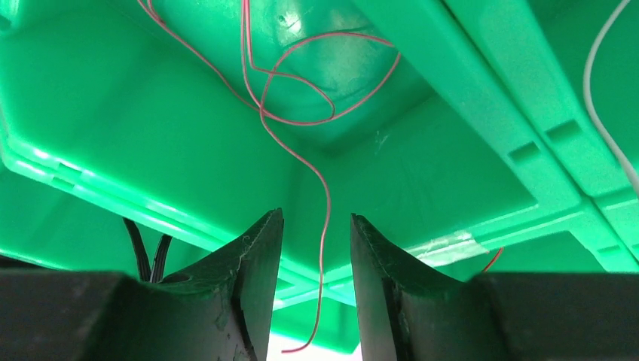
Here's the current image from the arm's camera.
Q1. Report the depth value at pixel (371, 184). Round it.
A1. 17 centimetres.

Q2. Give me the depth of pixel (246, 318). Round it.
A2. 8 centimetres.

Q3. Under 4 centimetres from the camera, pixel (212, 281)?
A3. No.

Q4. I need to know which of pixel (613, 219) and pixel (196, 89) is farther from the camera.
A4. Pixel (196, 89).

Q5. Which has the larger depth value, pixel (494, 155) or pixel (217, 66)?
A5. Pixel (217, 66).

